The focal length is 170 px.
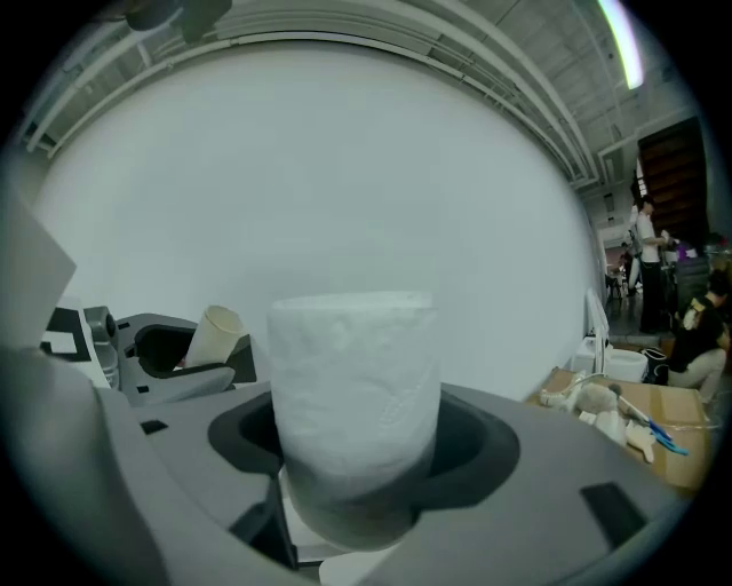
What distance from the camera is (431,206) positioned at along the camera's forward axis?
1.380 feet

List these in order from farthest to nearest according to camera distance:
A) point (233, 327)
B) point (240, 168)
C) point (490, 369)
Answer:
1. point (490, 369)
2. point (240, 168)
3. point (233, 327)

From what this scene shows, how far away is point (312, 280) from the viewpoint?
0.325 metres

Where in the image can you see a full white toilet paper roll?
[356,405]

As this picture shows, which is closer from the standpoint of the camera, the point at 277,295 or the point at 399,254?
the point at 277,295

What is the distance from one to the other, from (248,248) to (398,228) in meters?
0.325

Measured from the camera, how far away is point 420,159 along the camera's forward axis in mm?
429

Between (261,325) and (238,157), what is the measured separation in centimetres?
40.2

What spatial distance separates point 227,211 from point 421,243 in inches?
17.49

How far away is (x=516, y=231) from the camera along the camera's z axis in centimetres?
54.3

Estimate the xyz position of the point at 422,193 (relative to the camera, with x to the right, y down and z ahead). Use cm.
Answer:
(15.2, -26.8, 41.6)

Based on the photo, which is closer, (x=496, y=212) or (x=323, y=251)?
(x=323, y=251)

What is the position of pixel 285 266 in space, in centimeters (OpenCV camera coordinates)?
(-15.6, -5.3, 31.3)

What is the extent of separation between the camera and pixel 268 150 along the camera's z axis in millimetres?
314

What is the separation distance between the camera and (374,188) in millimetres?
377

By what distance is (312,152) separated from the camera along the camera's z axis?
34.3 cm

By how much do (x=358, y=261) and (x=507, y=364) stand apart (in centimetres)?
60.3

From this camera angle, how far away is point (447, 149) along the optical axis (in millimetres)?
474
